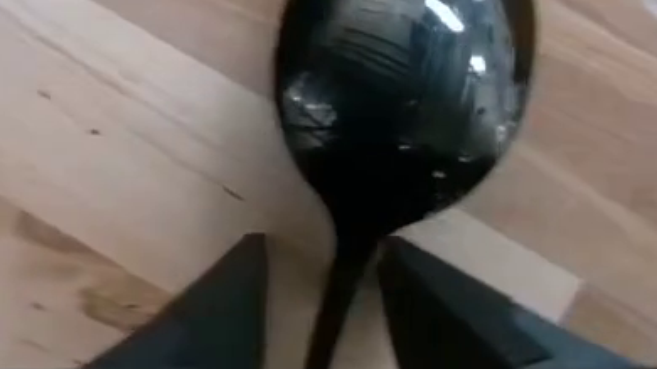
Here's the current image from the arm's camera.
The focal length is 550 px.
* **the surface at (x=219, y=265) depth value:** 9 cm
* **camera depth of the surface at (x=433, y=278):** 9 cm
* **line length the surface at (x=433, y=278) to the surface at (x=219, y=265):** 3 cm
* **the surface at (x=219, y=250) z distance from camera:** 10 cm
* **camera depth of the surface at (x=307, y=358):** 10 cm
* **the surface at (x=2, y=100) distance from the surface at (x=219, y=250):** 5 cm
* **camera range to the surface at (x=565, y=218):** 10 cm
